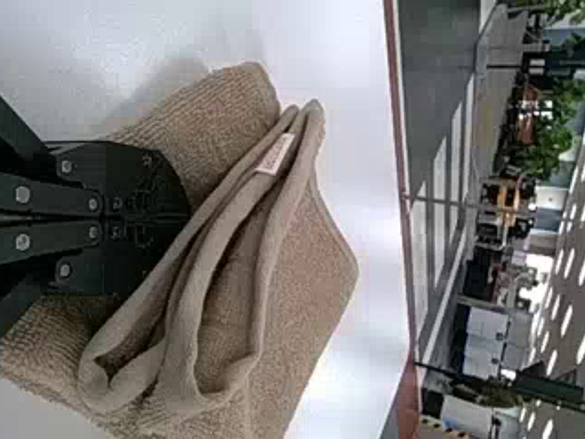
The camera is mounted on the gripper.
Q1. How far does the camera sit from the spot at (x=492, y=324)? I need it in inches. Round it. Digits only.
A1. 305

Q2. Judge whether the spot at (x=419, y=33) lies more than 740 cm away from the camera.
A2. No

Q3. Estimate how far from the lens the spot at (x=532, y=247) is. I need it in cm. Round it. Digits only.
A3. 867

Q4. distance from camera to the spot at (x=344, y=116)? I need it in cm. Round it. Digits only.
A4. 38

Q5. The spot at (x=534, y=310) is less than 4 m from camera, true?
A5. No

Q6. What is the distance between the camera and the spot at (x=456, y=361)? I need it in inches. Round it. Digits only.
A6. 308

